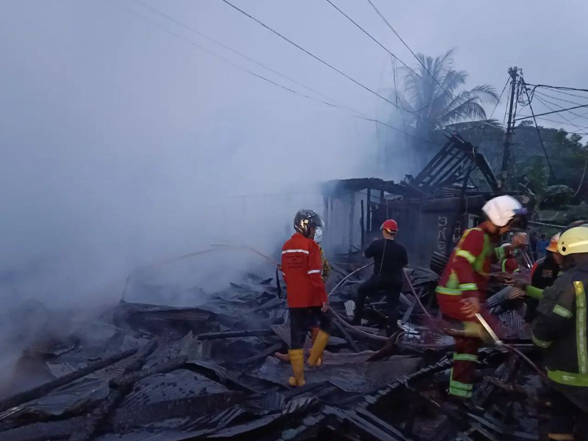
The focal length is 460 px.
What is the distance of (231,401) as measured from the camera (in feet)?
12.2

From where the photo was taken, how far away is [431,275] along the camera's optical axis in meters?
9.04

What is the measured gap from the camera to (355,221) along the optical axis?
53.0ft

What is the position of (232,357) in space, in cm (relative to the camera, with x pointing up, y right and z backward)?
(-164, -73, -548)

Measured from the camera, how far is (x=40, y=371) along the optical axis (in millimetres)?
4721

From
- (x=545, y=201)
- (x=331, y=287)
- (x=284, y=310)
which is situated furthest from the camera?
(x=545, y=201)

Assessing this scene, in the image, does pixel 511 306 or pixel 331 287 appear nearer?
pixel 511 306

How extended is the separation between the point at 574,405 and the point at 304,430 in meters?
1.70

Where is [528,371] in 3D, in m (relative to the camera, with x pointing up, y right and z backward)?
(-1.69, 2.63, -5.21)

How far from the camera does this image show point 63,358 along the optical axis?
4965mm

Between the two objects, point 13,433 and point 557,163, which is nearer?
point 13,433

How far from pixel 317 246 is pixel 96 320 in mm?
3362

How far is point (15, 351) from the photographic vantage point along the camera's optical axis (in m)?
5.04

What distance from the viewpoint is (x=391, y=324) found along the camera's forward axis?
6034 millimetres

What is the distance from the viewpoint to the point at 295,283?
15.4 ft

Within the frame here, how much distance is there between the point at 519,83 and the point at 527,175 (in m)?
3.98

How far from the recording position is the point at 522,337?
16.4 ft

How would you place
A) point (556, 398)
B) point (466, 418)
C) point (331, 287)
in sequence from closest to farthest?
point (556, 398) < point (466, 418) < point (331, 287)

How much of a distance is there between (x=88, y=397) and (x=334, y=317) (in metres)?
3.74

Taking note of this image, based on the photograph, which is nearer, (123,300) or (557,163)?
(123,300)

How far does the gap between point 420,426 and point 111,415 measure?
2566mm

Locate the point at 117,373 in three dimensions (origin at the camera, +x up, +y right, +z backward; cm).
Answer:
(-147, -170, -440)

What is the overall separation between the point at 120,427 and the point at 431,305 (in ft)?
20.3
